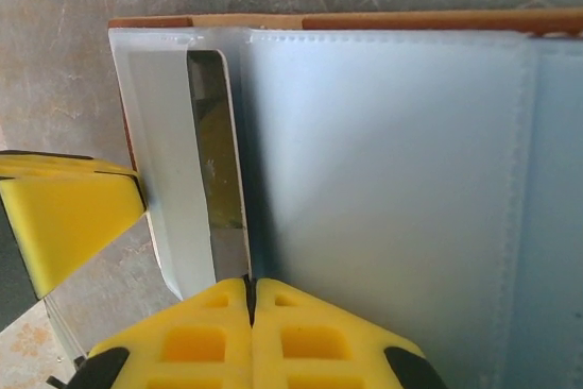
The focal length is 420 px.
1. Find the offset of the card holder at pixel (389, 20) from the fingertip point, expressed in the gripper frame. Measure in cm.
Expressed in the hand's own frame, the displacement to the card holder at pixel (389, 20) is 2.2cm right, 6.1cm up and 0.3cm forward.
